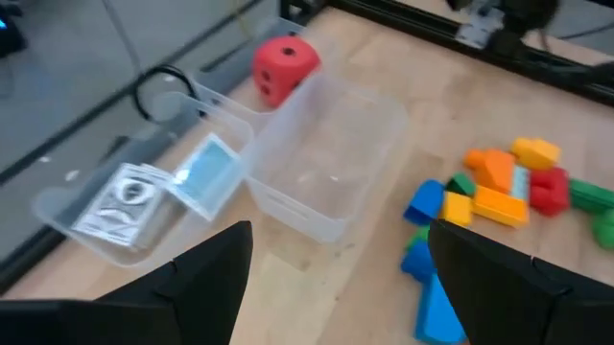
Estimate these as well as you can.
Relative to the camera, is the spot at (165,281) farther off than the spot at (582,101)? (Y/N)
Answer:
N
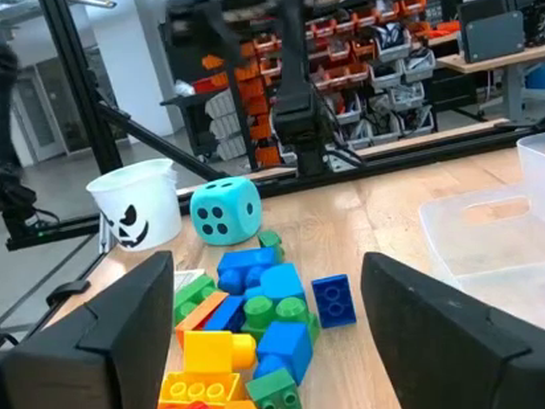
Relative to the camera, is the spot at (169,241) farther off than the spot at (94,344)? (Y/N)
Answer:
Y
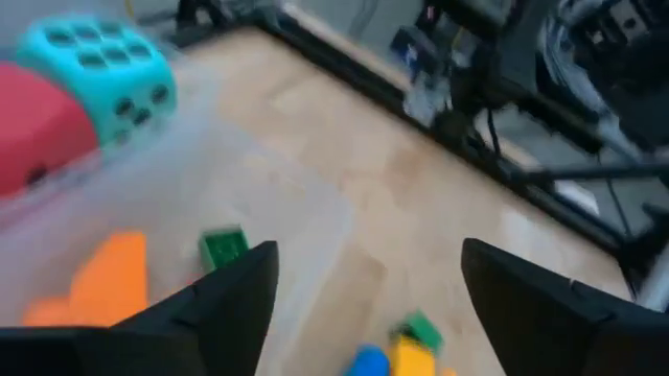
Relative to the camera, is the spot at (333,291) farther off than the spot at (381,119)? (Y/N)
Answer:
N
